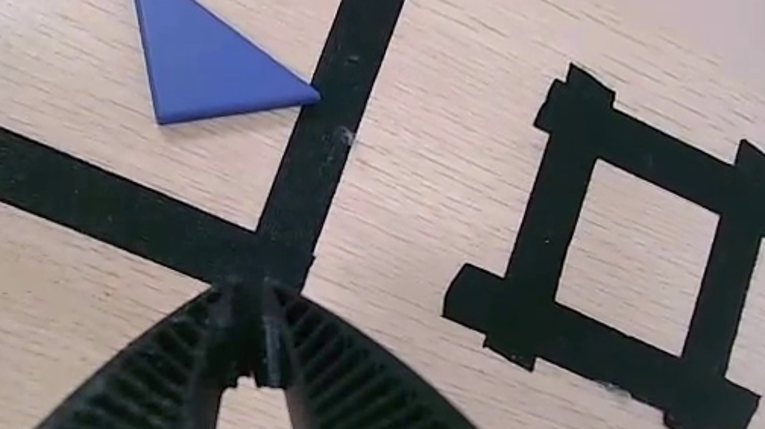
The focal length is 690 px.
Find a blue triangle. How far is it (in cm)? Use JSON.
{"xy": [199, 53], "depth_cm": 19.3}
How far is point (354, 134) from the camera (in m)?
0.209
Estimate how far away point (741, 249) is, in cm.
23.6
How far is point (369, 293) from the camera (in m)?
0.205
